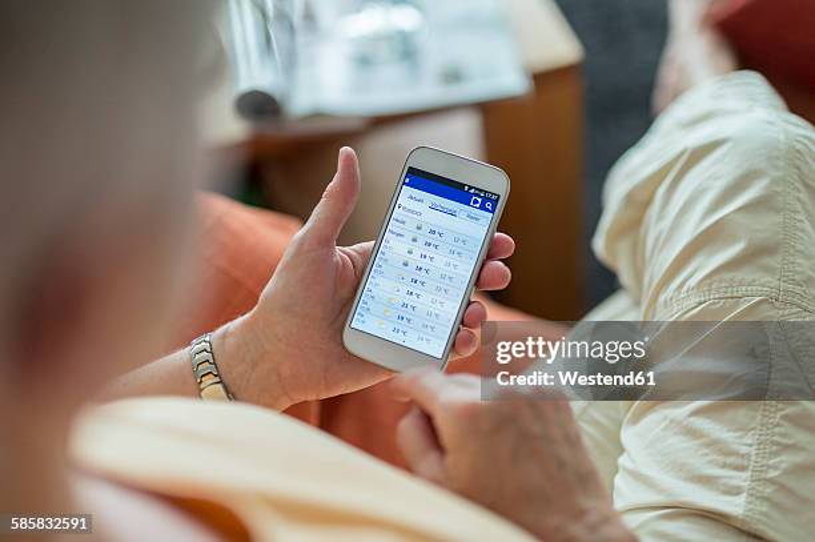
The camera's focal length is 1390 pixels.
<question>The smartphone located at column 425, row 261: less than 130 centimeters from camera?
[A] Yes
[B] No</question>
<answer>A</answer>
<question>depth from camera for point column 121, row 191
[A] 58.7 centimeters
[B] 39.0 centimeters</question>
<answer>A</answer>
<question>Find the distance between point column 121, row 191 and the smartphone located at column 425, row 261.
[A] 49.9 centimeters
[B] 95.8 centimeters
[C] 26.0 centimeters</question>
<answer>C</answer>
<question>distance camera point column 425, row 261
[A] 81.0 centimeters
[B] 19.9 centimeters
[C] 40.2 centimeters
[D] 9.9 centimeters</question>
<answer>A</answer>
